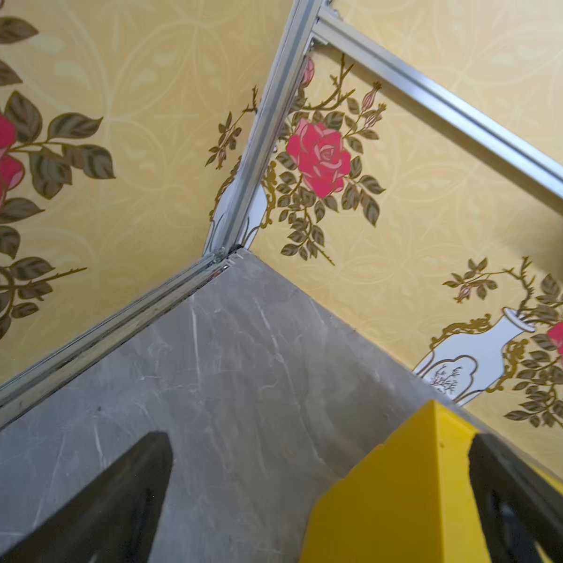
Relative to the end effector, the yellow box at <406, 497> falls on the right.
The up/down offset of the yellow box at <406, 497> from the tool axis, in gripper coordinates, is 14.2 centimetres down.
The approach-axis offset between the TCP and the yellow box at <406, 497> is 6.8 centimetres.
